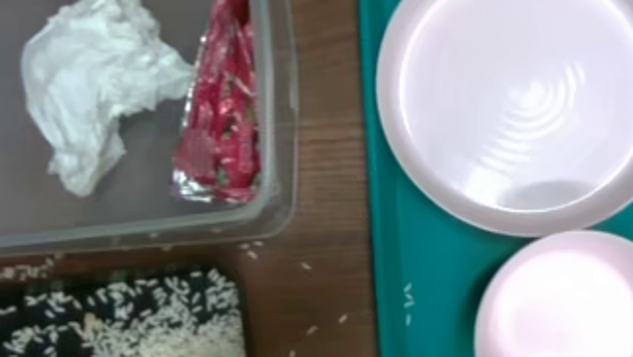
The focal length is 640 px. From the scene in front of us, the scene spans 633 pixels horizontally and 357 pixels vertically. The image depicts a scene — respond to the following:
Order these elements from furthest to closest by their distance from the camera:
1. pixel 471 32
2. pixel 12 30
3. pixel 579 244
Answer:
pixel 12 30 > pixel 471 32 > pixel 579 244

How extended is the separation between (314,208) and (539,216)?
0.140 metres

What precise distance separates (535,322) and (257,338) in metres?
0.171

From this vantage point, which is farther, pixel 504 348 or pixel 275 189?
pixel 504 348

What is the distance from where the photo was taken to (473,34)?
1.289 feet

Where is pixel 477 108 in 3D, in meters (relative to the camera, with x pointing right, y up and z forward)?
(0.101, 0.044, 0.390)

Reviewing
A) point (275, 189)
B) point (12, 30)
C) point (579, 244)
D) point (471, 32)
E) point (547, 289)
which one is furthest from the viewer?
point (12, 30)

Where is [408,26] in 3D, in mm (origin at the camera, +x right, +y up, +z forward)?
(57, 93, 389)

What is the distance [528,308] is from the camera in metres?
0.365

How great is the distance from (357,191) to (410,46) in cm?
9.6

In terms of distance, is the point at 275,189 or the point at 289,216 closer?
the point at 275,189

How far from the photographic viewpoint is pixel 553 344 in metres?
0.365

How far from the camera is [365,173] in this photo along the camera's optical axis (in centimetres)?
40.2

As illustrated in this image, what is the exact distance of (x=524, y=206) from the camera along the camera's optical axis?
377mm

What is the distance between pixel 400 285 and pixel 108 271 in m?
0.182

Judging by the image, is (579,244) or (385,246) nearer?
(579,244)

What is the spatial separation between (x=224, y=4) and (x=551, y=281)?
0.255 metres

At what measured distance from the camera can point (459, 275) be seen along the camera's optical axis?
15.14 inches

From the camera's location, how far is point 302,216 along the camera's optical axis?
1.334 ft

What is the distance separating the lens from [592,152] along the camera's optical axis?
37.5 centimetres

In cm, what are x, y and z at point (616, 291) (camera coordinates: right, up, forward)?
(17.6, -6.7, 35.4)

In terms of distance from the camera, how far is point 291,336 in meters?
0.400

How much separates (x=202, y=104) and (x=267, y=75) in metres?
0.098
